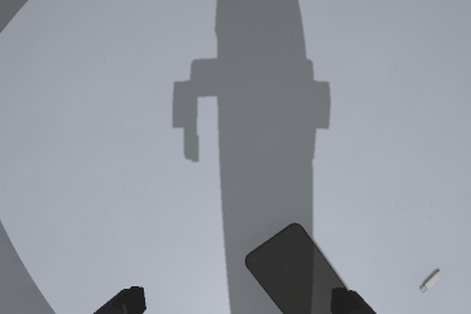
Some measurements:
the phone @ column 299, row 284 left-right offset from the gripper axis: Right 5.5 cm
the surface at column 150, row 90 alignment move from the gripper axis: Left 10.9 cm, up 16.6 cm
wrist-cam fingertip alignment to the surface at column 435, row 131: Right 22.0 cm, up 12.1 cm
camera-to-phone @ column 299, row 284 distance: 27.7 cm
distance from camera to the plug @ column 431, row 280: 27.6 cm
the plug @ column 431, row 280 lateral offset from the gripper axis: Right 21.5 cm
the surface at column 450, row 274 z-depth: 28.2 cm
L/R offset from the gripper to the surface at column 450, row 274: Right 24.9 cm
